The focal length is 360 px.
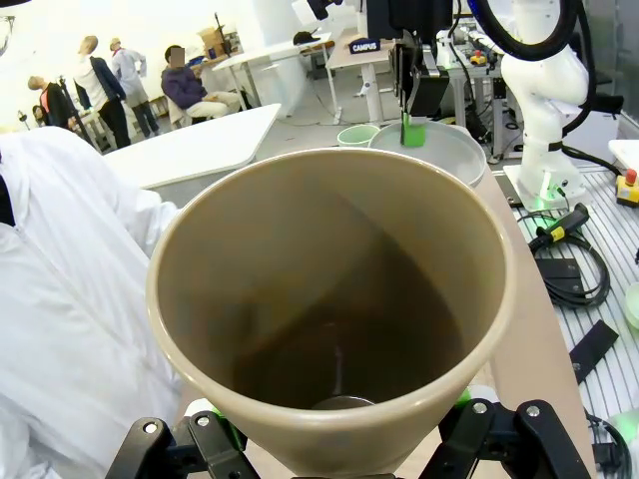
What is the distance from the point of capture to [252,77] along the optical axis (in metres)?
3.71

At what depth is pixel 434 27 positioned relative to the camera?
26.8 centimetres

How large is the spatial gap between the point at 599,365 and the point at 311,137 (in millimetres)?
3195

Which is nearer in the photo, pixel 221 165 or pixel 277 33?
pixel 221 165

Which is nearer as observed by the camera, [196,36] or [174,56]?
[174,56]

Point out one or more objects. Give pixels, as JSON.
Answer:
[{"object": "tan tumbler", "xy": [334, 299]}]

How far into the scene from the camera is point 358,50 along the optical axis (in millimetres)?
2166

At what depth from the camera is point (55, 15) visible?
319.8 cm

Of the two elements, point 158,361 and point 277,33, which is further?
point 277,33

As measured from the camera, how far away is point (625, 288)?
602mm

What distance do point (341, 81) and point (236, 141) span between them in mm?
3741

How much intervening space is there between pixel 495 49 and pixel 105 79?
12.375 ft

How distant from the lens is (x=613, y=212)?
0.78 m

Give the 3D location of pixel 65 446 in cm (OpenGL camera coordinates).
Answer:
(-31.3, -24.8, -31.8)

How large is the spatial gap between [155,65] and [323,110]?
2.62m

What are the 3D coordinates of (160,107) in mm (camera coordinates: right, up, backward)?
(-2534, 2213, -5132)

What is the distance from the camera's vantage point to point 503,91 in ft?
6.59

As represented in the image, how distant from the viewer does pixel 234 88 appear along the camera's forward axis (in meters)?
3.93
